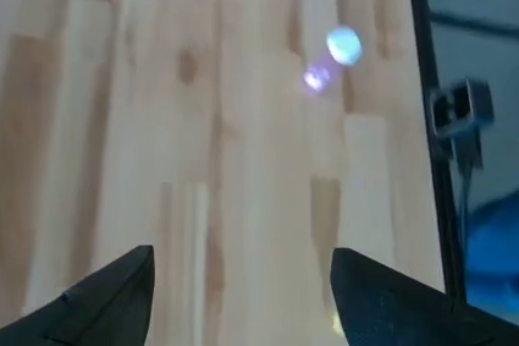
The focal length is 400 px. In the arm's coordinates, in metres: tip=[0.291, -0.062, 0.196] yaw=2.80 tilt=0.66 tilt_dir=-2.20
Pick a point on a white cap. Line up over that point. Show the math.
White cap: pixel (343, 43)
Spot straight below the gripper: (170, 296)
Error right in the picture ≈ 0.131 m
Error up in the picture ≈ 0.205 m
Picture right, in the arm's axes = (cos(yaw), sin(yaw)) = (cos(2.80), sin(2.80)) = (-0.942, 0.335)
Picture up, in the arm's axes = (-sin(yaw), cos(yaw)) = (-0.335, -0.942)
Move = error right × picture right + error up × picture up = 0.131 × (-0.942, 0.335) + 0.205 × (-0.335, -0.942) = (-0.192, -0.149) m
New position = tip + move = (0.291, -0.062) + (-0.192, -0.149) = (0.099, -0.211) m
Distance to move = √((-0.192)² + (-0.149)²) = 0.243 m
Lined up before the move (within 0.02 m)? 0.243 ≥ 0.02, so no
